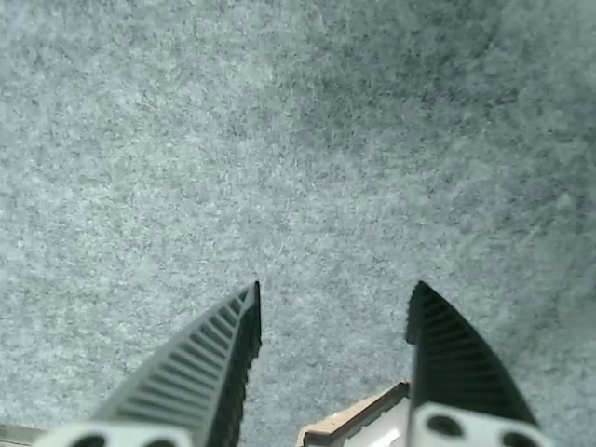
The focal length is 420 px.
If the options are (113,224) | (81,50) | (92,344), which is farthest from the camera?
(92,344)

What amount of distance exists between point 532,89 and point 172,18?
150mm

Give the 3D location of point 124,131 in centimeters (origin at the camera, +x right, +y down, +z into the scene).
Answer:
(-7.3, -3.9, 17.8)

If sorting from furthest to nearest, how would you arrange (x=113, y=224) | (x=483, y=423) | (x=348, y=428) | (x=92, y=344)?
1. (x=348, y=428)
2. (x=92, y=344)
3. (x=113, y=224)
4. (x=483, y=423)

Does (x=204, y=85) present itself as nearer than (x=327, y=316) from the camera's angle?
Yes

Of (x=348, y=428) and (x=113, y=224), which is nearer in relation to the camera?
(x=113, y=224)

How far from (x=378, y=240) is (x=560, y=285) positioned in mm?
102

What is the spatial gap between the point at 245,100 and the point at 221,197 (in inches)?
1.78

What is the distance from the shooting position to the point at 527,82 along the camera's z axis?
177mm

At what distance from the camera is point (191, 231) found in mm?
199

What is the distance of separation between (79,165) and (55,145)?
1.2 centimetres

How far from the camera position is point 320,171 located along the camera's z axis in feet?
0.62

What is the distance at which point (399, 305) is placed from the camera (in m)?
0.22

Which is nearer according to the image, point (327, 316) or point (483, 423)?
point (483, 423)

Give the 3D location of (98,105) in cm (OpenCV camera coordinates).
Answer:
(-8.1, -4.9, 17.3)

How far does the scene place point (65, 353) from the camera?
0.736ft

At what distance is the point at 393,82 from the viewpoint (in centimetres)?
17.5

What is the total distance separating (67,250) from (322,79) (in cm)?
14.1

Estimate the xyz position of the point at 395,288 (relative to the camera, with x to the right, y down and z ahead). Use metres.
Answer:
(0.050, 0.032, 0.214)

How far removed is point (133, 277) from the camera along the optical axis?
0.681 feet

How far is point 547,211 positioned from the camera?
20.2 centimetres

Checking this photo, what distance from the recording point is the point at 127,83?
17.0 centimetres

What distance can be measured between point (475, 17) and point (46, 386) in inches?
10.95
